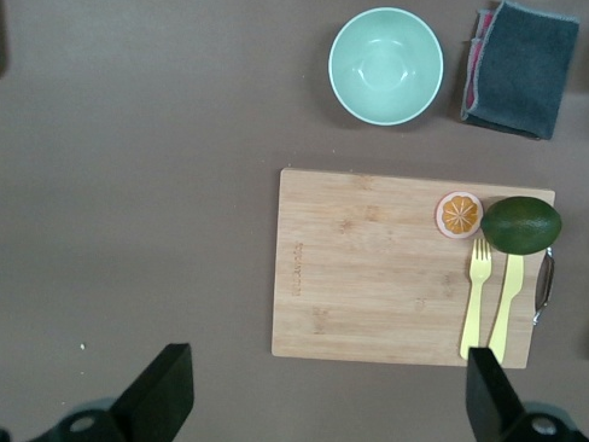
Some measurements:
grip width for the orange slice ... 5.4 centimeters.
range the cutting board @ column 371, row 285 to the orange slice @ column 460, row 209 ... 14.3 centimeters.
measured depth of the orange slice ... 55.8 centimeters.
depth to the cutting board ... 57.6 centimeters.
